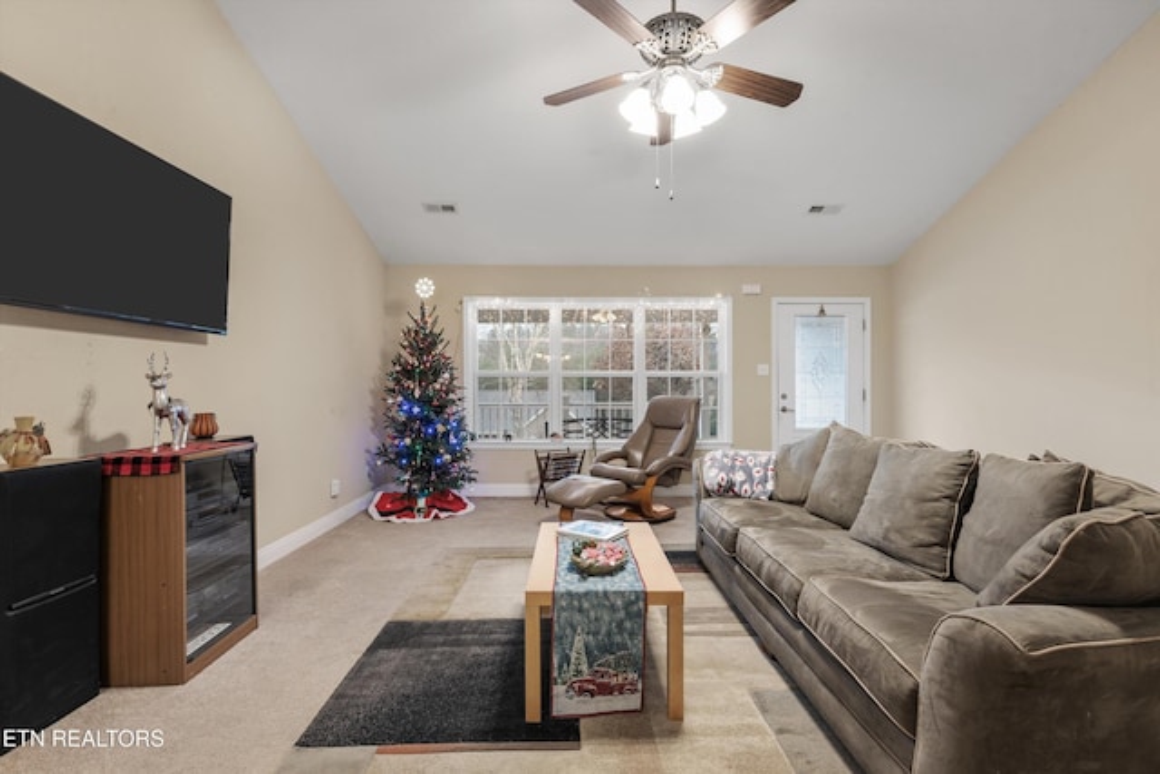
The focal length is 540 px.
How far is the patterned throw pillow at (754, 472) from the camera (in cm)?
322.3
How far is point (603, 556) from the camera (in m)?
1.983
